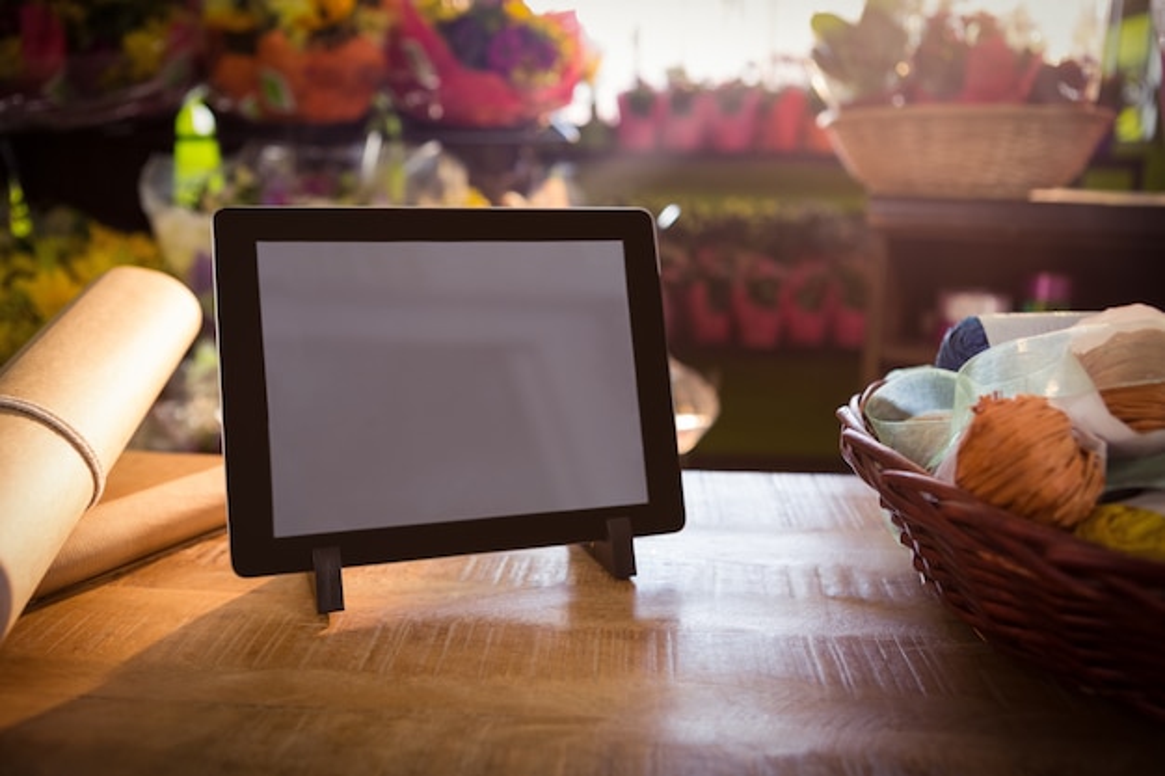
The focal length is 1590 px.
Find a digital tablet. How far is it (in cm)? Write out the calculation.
Position in the image: (438, 382)
Endpoints: (222, 382), (669, 378)
Size in the image = sqrt((669 - 222)^2 + (382 - 378)^2) = 447 px
Real size ≈ 25.1 cm
Distance from the camera = focal length * real size / size in the image = 1590 * 25.1 / 447 = 89.3 cm
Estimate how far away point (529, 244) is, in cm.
92.0
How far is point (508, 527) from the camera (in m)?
0.891
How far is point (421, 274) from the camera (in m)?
0.901
